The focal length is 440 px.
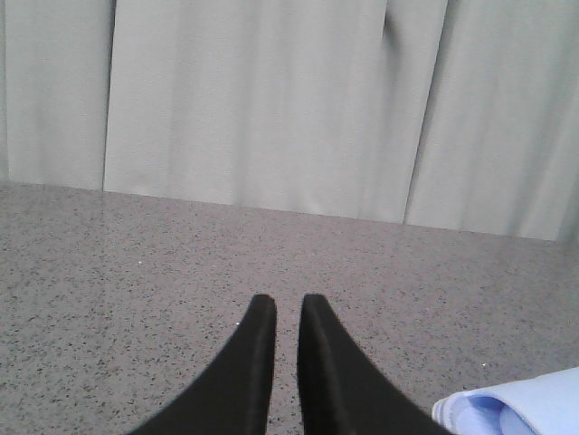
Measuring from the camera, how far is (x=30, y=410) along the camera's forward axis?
10.42 inches

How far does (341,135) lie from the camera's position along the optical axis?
62.4 centimetres

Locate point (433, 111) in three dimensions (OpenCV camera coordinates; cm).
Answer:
(20.1, -12.4, 62.7)

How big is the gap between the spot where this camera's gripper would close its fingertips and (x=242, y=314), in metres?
0.283

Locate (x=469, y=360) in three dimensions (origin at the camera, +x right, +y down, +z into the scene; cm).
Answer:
(15.2, 13.6, 38.2)

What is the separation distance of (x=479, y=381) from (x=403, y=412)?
33.9 centimetres

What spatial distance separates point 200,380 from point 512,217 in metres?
0.737

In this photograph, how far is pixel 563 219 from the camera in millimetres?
714

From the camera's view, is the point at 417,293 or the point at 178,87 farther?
the point at 178,87

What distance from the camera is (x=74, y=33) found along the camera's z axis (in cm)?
53.2

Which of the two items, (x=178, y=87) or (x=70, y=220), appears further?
(x=178, y=87)

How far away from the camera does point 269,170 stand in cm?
64.7

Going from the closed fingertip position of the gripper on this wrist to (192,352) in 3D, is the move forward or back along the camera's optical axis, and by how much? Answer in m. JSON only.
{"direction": "forward", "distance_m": 0.216}

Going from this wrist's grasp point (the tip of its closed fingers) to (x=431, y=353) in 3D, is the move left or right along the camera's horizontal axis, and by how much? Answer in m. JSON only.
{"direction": "right", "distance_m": 0.121}

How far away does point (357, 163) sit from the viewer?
64.0cm

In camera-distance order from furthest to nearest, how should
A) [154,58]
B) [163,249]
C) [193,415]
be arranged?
[154,58] > [163,249] > [193,415]

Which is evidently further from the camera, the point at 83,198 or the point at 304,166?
the point at 304,166

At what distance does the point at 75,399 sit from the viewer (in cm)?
27.8

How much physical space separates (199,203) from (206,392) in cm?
55.6

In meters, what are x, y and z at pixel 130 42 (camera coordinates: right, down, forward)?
(-0.193, -0.190, 0.543)

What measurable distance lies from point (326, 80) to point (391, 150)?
5.49 inches

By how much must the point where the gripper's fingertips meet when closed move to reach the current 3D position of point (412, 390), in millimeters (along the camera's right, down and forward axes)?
(92, 109, 219)

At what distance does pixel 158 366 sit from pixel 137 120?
35.6 centimetres

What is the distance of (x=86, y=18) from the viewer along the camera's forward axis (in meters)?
0.531

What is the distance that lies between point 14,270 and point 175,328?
0.162m

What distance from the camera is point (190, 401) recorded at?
0.068 m

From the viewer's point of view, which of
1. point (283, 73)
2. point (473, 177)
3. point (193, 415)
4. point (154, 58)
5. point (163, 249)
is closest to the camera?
point (193, 415)
